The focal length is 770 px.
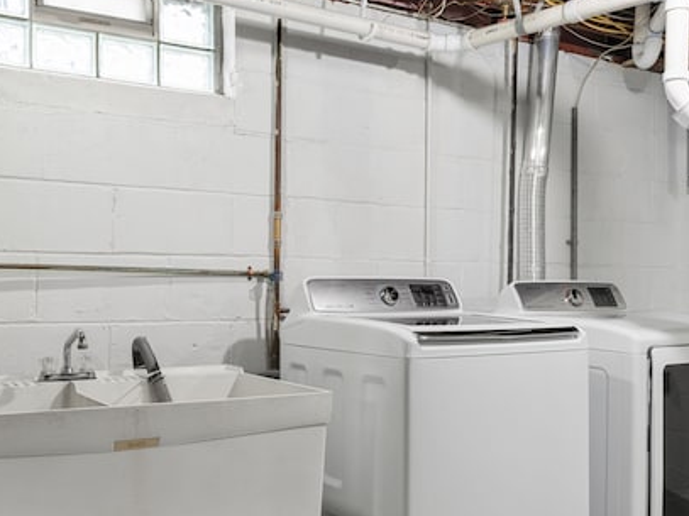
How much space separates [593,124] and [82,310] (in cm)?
251

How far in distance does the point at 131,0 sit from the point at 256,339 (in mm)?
1209

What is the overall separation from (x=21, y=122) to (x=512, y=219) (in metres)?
2.00

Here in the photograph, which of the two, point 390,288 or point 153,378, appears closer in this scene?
point 153,378

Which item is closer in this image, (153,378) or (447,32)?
(153,378)

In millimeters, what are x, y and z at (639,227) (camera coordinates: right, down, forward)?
(1459, -150, 3845)

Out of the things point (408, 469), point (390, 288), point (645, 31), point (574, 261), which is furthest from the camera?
point (574, 261)

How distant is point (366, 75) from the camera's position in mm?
3005

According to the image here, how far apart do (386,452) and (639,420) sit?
0.92 meters

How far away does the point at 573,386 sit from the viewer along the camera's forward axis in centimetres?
226

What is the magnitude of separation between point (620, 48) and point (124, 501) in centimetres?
304

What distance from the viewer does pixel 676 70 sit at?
7.76 feet

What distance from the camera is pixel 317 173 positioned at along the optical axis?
113 inches

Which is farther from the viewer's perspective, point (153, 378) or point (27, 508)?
point (153, 378)

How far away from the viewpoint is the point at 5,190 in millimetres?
2294

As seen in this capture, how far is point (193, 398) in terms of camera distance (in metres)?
2.22

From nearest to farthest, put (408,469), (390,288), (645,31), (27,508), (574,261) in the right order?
1. (27,508)
2. (408,469)
3. (390,288)
4. (645,31)
5. (574,261)

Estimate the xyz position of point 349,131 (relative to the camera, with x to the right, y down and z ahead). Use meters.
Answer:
(0.02, -0.48, 2.95)

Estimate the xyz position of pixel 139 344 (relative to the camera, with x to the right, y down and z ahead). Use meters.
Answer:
(-0.56, 0.24, 2.10)

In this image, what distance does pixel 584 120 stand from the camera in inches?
144

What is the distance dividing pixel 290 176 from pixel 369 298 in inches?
22.8

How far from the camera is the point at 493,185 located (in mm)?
3361

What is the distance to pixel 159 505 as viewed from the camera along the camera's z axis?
5.43 ft
